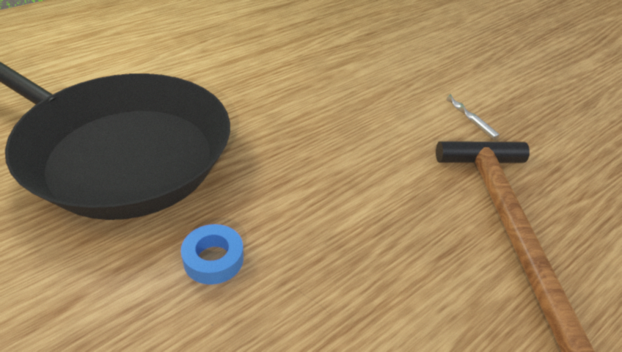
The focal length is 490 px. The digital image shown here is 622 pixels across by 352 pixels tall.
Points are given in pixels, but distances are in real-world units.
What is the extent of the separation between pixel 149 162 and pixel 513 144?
442mm

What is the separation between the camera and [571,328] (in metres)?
0.425

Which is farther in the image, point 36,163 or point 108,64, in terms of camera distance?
point 108,64

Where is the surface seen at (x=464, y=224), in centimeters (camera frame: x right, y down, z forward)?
(17.0, 5.3, 54.2)

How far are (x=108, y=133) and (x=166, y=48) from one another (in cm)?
22.5

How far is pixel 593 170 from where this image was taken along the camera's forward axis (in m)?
0.622

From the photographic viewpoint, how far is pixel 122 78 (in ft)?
2.085

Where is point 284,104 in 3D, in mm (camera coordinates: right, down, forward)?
(-36, -100, 687)

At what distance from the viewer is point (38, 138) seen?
570 millimetres

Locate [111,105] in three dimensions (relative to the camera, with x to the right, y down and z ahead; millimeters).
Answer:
(-259, -92, 638)

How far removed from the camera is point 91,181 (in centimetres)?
55.0

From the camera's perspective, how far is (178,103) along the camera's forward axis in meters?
0.642

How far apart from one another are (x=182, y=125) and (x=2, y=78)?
0.729 ft

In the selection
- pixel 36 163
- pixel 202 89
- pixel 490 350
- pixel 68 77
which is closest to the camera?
pixel 490 350

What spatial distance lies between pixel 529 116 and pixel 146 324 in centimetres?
57.4

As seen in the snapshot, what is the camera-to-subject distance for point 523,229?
507mm

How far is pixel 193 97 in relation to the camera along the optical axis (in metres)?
0.632

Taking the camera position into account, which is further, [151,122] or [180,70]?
[180,70]

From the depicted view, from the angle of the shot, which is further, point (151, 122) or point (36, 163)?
point (151, 122)

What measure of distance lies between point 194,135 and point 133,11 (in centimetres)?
38.1

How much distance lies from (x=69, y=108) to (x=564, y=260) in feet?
1.962

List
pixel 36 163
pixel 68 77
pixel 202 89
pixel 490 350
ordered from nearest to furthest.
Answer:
pixel 490 350 < pixel 36 163 < pixel 202 89 < pixel 68 77

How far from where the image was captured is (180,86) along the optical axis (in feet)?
2.090
